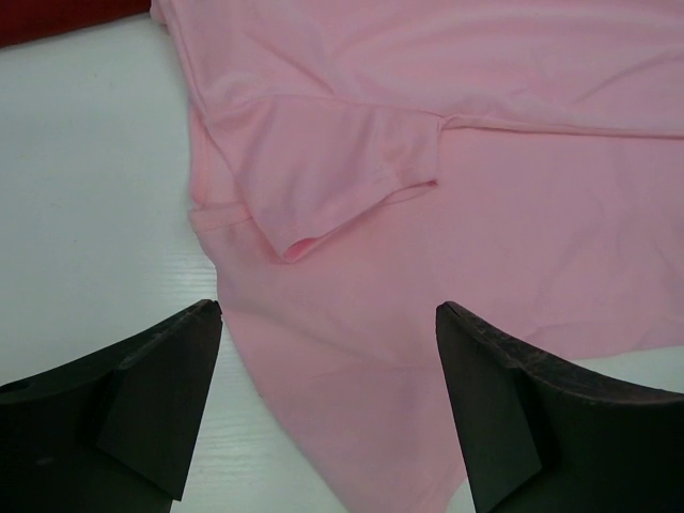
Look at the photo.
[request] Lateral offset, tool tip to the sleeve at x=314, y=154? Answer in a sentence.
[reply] I'd say 0.6 inches left.
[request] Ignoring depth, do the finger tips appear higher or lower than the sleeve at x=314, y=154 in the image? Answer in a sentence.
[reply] In the image, the finger tips appear lower than the sleeve at x=314, y=154.
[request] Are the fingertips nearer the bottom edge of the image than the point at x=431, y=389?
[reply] No.
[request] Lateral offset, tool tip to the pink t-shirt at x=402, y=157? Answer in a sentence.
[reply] I'd say 1.9 inches right.
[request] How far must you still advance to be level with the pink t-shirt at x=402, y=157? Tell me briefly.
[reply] The pink t-shirt at x=402, y=157: 6.9 inches.
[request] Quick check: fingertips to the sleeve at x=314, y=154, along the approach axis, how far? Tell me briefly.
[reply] 7.0 inches ahead.
